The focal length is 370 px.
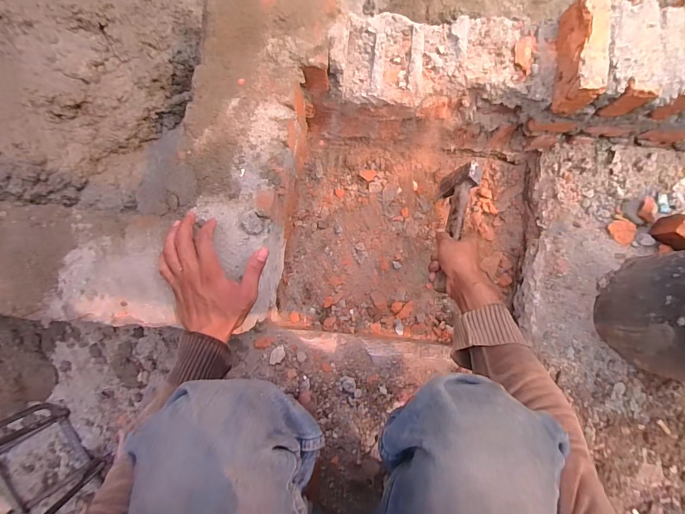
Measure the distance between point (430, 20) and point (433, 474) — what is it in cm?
86.7

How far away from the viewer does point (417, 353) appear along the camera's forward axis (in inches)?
27.42

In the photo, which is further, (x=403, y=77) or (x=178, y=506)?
(x=403, y=77)

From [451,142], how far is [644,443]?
630 mm

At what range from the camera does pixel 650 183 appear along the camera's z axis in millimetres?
703

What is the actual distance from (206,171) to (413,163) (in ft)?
1.532

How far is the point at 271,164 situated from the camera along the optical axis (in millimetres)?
535

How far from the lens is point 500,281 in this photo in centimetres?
79.3

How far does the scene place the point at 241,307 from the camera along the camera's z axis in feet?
1.537

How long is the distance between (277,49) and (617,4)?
50.9cm

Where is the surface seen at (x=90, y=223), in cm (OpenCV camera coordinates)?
(-35.6, -4.7, 52.0)

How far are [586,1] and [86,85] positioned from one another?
2.726ft

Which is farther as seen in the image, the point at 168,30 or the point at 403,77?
the point at 168,30

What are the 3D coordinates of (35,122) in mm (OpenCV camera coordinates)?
(-524, -229, 627)

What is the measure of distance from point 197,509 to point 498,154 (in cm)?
79.5

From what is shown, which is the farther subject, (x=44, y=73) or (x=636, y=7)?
(x=44, y=73)

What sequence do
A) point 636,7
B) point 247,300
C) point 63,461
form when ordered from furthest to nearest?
point 63,461 > point 636,7 > point 247,300

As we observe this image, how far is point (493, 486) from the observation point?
0.249 meters

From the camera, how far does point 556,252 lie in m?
0.684

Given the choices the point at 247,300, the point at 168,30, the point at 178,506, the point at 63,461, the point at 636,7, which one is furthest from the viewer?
the point at 168,30

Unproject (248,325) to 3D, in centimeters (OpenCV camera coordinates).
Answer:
(-14.1, 10.4, 55.4)

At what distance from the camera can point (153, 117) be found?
2.327ft

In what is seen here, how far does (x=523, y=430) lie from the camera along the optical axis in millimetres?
273
